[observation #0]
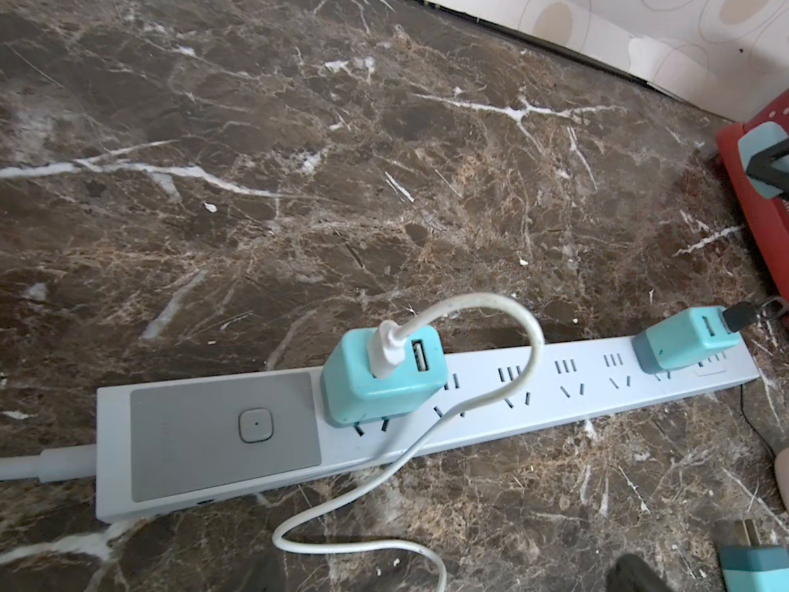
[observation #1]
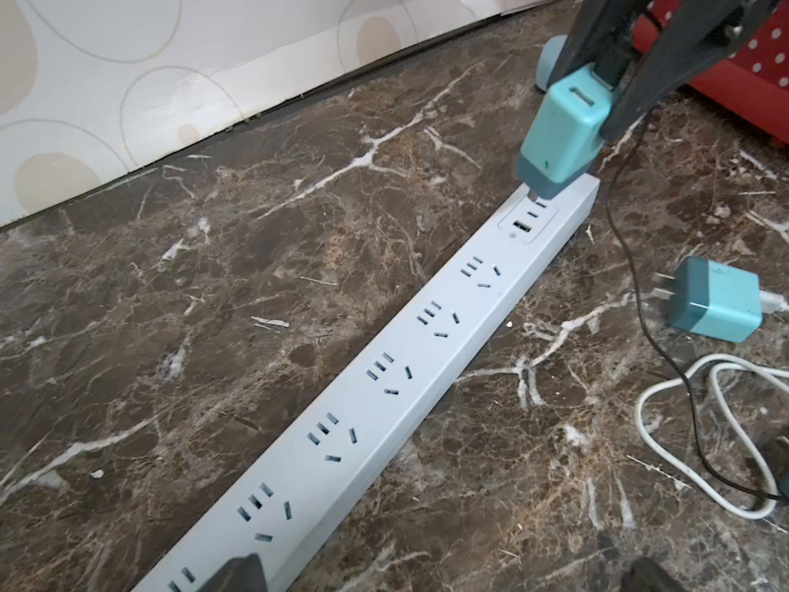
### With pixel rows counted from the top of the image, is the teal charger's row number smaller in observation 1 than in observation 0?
yes

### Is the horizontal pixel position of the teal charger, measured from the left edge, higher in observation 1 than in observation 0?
no

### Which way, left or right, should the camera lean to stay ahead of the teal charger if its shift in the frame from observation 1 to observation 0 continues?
right

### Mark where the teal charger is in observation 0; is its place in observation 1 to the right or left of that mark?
left

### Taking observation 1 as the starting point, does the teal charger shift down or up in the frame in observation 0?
down

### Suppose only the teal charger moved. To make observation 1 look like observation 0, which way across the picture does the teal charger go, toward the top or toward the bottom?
toward the bottom

